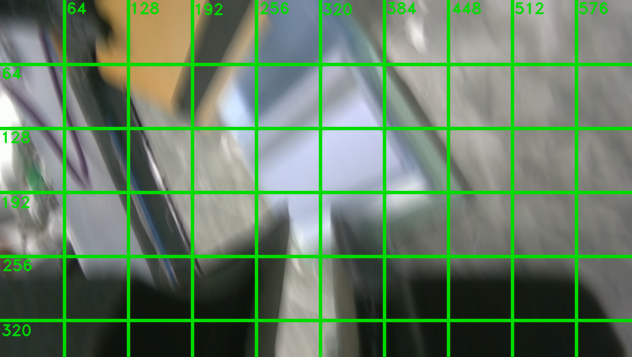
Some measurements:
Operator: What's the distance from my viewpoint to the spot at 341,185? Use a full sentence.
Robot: The estimated depth of the spot at 341,185 from the camera is 15.2 cm.
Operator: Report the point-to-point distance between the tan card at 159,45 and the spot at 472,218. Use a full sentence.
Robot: The 3D distance between the tan card at 159,45 and the spot at 472,218 comes to 13.8 cm.
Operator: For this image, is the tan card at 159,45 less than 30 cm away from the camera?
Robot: yes
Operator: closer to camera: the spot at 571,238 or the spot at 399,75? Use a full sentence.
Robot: Weighing the spot at 571,238 against the spot at 399,75 for camera distance, the nearer is the spot at 571,238.
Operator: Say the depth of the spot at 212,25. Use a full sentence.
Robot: The distance from the camera to the spot at 212,25 is 11.4 cm.
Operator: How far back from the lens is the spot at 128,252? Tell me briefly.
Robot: The depth of the spot at 128,252 is 41.5 cm.
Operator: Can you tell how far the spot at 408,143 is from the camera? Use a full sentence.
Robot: The spot at 408,143 lies at roughly 12.6 cm from the camera.
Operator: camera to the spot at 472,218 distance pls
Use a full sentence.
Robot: Looking through the camera, the spot at 472,218 is about 12.3 cm away.
